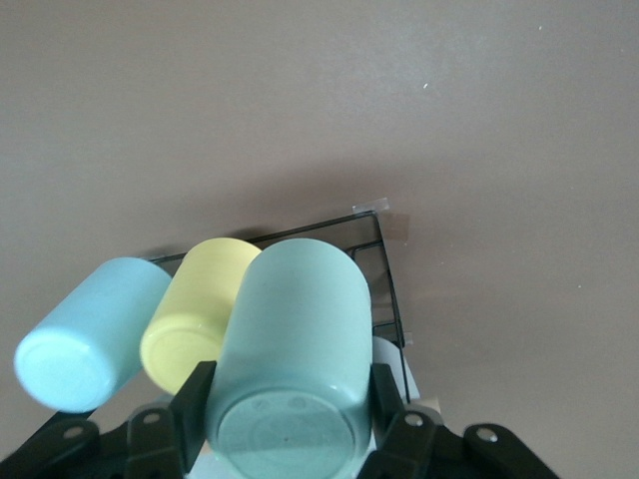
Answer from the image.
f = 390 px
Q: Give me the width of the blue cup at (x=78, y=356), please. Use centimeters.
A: To grasp the blue cup at (x=78, y=356), the gripper must open about 6.4 centimeters.
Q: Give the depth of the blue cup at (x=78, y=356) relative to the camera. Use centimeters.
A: The blue cup at (x=78, y=356) is at a depth of 21.2 centimeters.
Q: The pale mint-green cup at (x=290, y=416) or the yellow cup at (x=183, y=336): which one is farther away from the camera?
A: Comparing how far the pale mint-green cup at (x=290, y=416) and the yellow cup at (x=183, y=336) are from the camera, the farther is the yellow cup.
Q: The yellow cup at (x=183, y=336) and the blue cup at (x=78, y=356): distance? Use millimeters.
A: The yellow cup at (x=183, y=336) and the blue cup at (x=78, y=356) are 60 millimeters apart.
